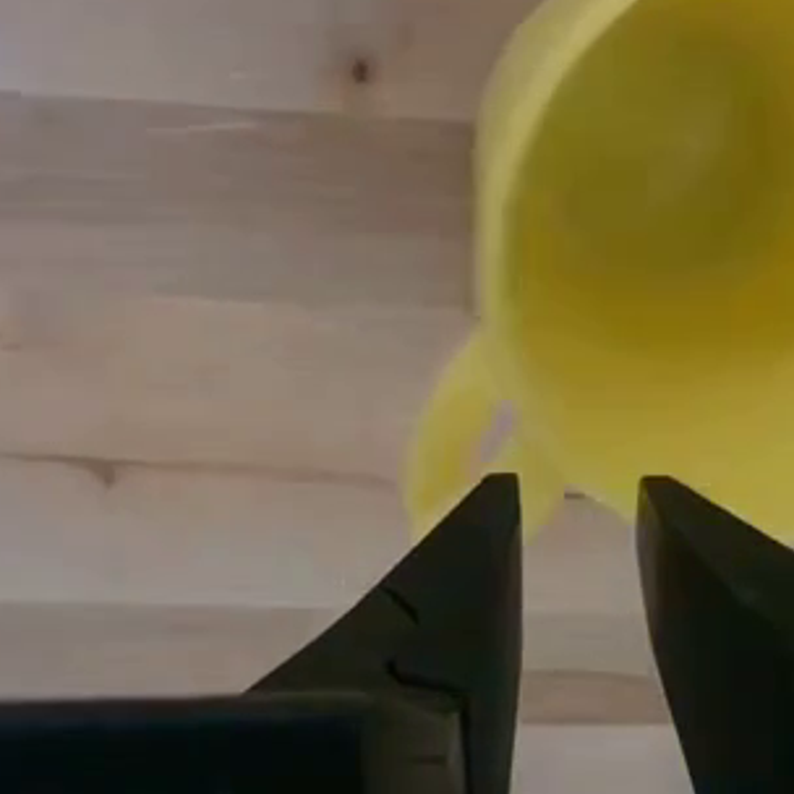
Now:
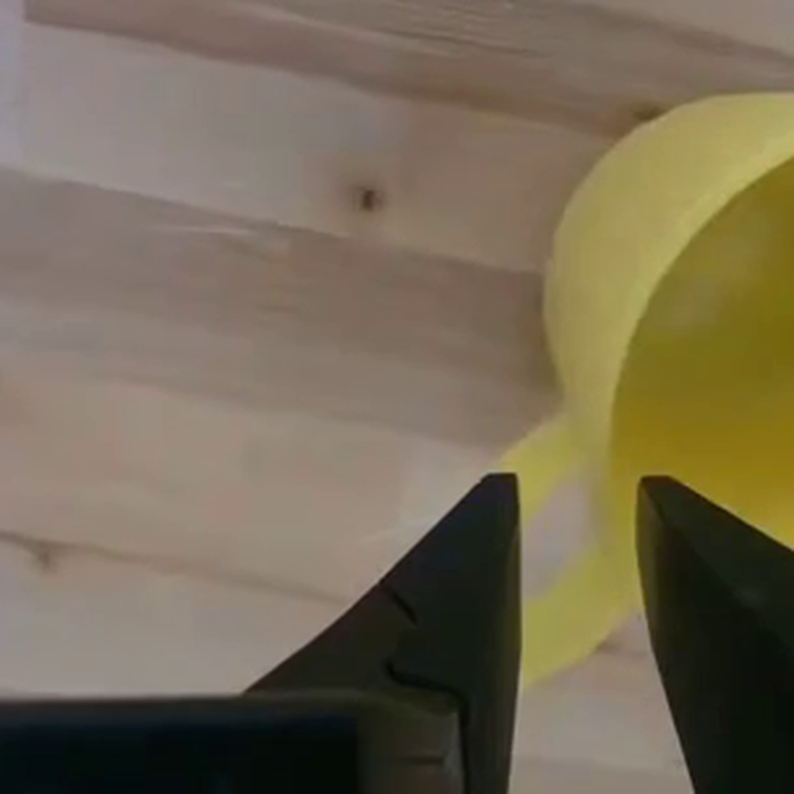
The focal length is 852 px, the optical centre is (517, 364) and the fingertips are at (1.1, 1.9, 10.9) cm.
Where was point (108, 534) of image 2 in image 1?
[154, 445]
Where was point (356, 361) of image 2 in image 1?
[369, 242]
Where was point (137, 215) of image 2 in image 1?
[135, 121]
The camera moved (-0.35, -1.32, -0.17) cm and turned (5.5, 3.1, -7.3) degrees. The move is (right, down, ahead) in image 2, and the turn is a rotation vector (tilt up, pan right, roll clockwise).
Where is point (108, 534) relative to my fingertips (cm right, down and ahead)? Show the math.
Same point in image 1: (154, 445)
Lens distortion: small
Corrected for the turn = (154, 445) rotated by (-5.5, -3.1, 7.3) degrees = (81, 480)
Shift in y = 480 - 534 = -54 px
Pixels from centre = 480 - 364 = 116 px
Depth = (focal length * move down - pixels from centre * move ahead) / shift = (852 * (-1.32) - 116 * (-0.17)) / (-54) = (-1124.64 - (-19.72)) / (-54) = -1104.92 / (-54) = 20.5 cm
Right of the camera = (x - centre x) * depth / focal length = (108 - 517) * 20.5 / 852 = -9.8 cm
Down from the camera = (y - centre y) * depth / focal length = (534 - 364) * 20.5 / 852 = 4.1 cm
Offset = (right, down, depth) - fingertips = (-9.8, 4.1, 20.5) - (1.1, 1.9, 10.9) = (-10.9, 2.2, 9.6) cm
Is that point where the fingertips would close? no
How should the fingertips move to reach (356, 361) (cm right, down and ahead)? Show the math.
Same point in image 1: (369, 242)
Lens distortion: small
Corrected for the turn = (369, 242) rotated by (-5.5, -3.1, 7.3) degrees = (334, 303)
Shift in y = 303 - 361 = -58 px
Pixels from centre = 303 - 364 = -61 px
Depth = (focal length * move down - pixels from centre * move ahead) / shift = (852 * (-1.32) - (-61) * (-0.17)) / (-58) = (-1124.64 - 10.37) / (-58) = -1135.01 / (-58) = 19.6 cm
Right of the camera = (x - centre x) * depth / focal length = (356 - 517) * 19.6 / 852 = -3.7 cm
Down from the camera = (y - centre y) * depth / focal length = (361 - 364) * 19.6 / 852 = -0.1 cm
Offset = (right, down, depth) - fingertips = (-3.7, -0.1, 19.6) - (1.1, 1.9, 10.9) = (-4.8, -2.0, 8.7) cm
Is that point where the fingertips would close? no
